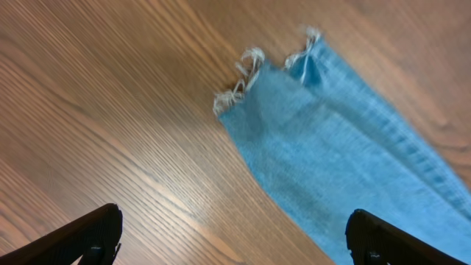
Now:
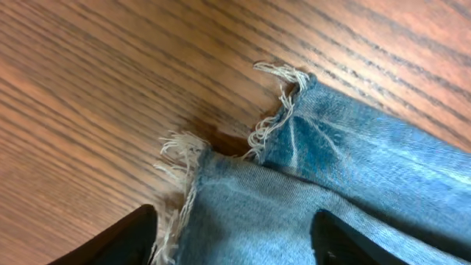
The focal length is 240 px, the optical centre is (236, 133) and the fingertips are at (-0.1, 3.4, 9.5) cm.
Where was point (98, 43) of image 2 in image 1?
out of view
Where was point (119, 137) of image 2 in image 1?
[222, 44]
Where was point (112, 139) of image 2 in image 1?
[218, 44]
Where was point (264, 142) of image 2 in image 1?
[292, 64]
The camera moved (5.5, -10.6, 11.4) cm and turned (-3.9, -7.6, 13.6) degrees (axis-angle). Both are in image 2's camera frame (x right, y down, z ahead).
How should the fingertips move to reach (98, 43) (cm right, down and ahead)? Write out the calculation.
In image 1: out of view, so can't triangulate
Depth by eye ≈ 10.8 cm
Right of the camera = (x − centre x) × depth / focal length = (98 − 236) × 10.8 / 240 = -6.2 cm
Down from the camera = (y − centre y) × depth / focal length = (43 − 133) × 10.8 / 240 = -4.1 cm
Offset = (right, down, depth) − fingertips = (-6.2, -4.1, 10.8) − (-0.1, 3.4, 9.5) = (-6.1, -7.5, 1.3) cm
Between the fingers? no
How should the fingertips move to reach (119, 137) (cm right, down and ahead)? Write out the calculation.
In image 1: (222, 44)
Lens distortion: small
With the camera's turn undone = (222, 44) rotated by (3.9, 7.6, -13.6) degrees = (231, 28)
Parallax in x = 231 − 119 = 112 px
Pixels from centre = 231 − 236 = -5 px
Depth = (focal length × move right − pixels from centre × move ahead) / parallax = (240 × 5.5 − (-5) × 11.4) / 112 = (1320 − (-57)) / 112 = 1377 / 112 = 12.3 cm
Right of the camera = (x − centre x) × depth / focal length = (119 − 236) × 12.3 / 240 = -6.0 cm
Down from the camera = (y − centre y) × depth / focal length = (137 − 133) × 12.3 / 240 = 0.2 cm
Offset = (right, down, depth) − fingertips = (-6.0, 0.2, 12.3) − (-0.1, 3.4, 9.5) = (-5.9, -3.2, 2.8) cm
Between the fingers? no
